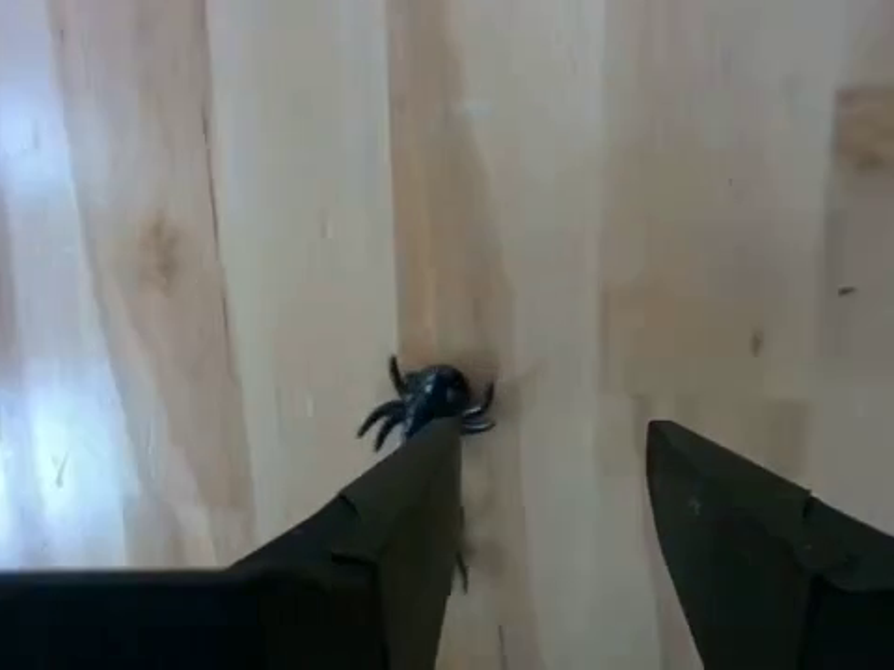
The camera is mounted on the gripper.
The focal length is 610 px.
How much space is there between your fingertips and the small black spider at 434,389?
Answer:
0.041 m
